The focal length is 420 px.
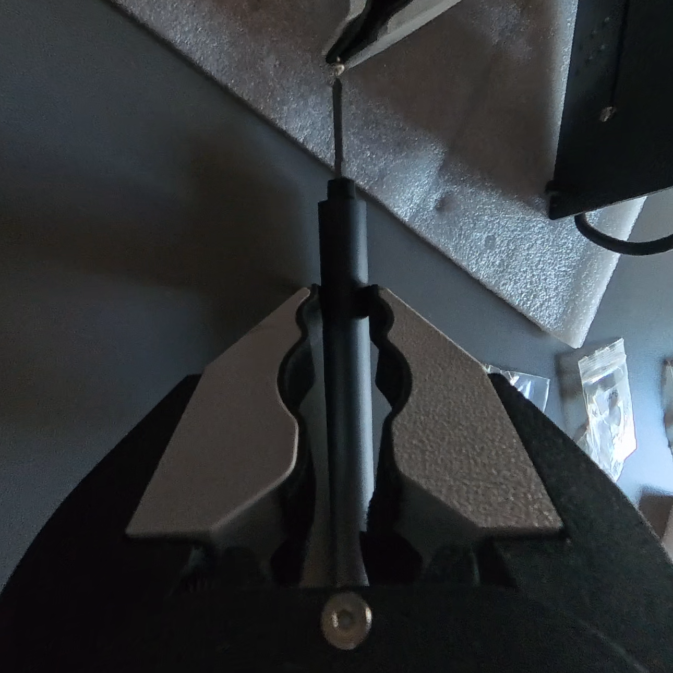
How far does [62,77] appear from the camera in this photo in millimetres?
122

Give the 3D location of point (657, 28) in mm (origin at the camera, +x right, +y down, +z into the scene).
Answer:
(102, -98, 128)

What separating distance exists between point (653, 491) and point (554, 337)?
0.406 ft

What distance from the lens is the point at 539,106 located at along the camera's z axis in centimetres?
17.9

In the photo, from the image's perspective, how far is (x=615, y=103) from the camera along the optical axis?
14.6 centimetres

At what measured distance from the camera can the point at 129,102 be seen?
0.422ft

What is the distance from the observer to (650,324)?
0.224 meters

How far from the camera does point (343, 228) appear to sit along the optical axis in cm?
13.8

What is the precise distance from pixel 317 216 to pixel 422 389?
0.286 ft

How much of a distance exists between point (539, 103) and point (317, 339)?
143 millimetres

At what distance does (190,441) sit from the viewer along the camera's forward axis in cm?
8.0

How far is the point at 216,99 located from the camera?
13.7 centimetres

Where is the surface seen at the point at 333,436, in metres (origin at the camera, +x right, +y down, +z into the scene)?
(-0.001, 0.033, 0.139)

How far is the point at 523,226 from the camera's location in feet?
0.600

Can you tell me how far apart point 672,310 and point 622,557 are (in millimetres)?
231

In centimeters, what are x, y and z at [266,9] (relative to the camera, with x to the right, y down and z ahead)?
(-2.3, -10.8, 13.7)
